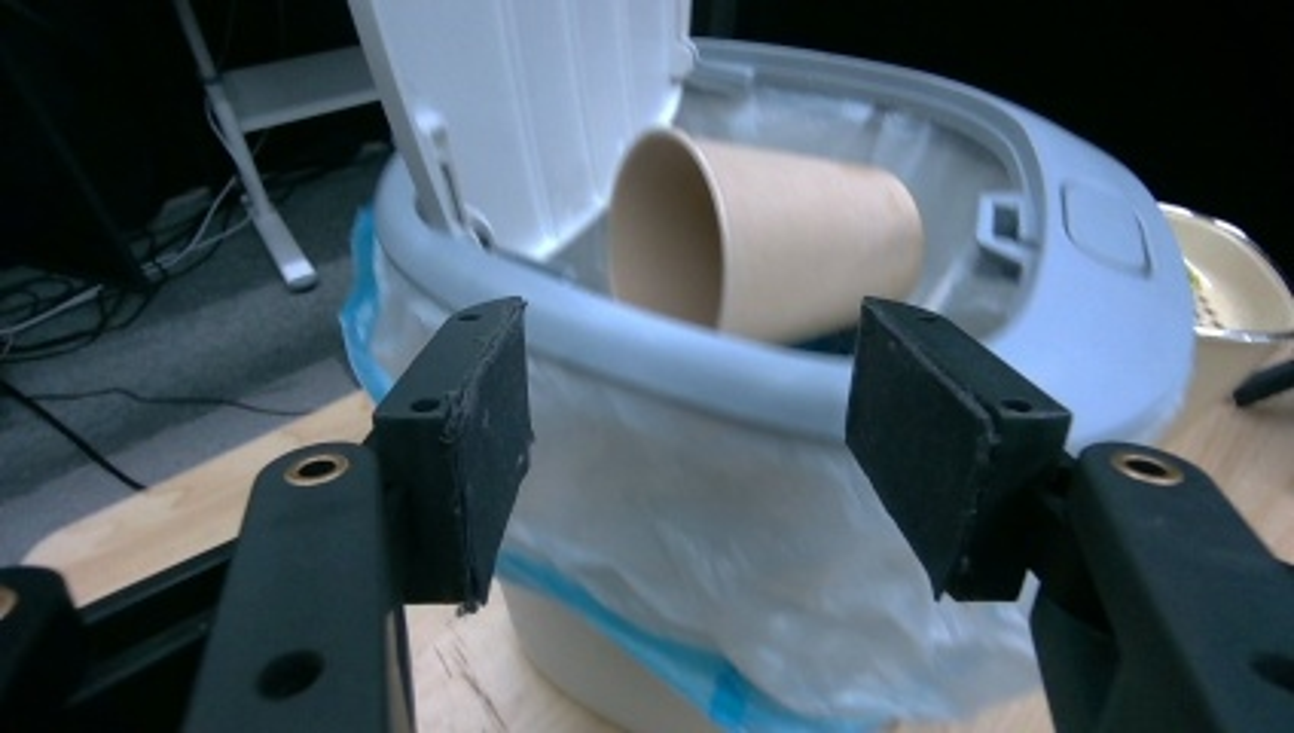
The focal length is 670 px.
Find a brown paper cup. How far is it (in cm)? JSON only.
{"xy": [770, 230], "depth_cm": 18.8}
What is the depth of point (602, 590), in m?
0.172
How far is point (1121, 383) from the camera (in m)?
0.127
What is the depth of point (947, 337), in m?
0.092
